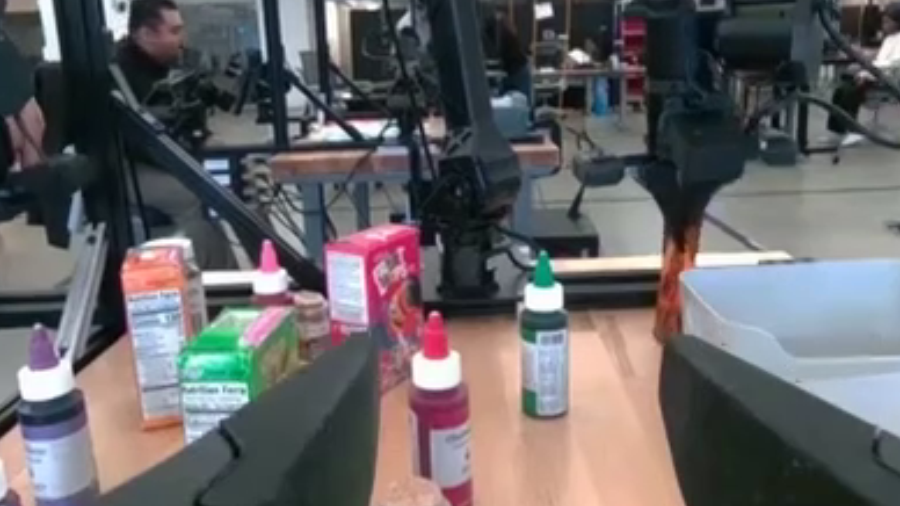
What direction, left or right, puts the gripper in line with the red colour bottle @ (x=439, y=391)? left
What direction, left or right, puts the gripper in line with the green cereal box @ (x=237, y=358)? left
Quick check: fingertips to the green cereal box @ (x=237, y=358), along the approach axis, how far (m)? approximately 0.234 meters
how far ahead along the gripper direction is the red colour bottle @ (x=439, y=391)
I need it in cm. approximately 26.3 centimeters
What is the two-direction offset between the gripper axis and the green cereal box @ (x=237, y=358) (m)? left by 0.121 meters; down by 0.131 meters
